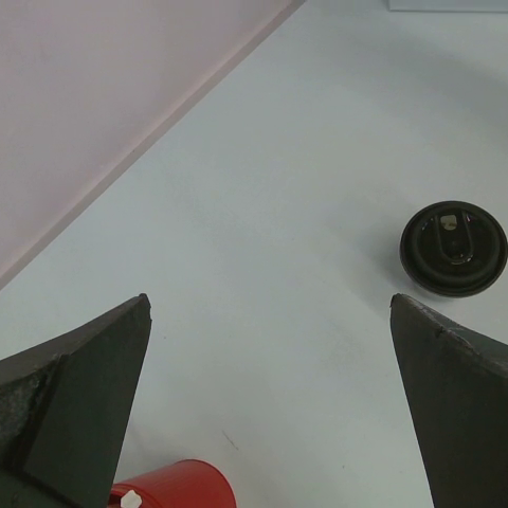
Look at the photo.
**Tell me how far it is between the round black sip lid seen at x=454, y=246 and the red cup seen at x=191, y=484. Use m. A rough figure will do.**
approximately 0.33 metres

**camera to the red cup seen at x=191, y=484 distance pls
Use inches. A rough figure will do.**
approximately 15 inches

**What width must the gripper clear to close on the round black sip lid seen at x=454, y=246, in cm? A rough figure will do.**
approximately 9 centimetres

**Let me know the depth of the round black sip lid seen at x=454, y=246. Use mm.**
approximately 361 millimetres

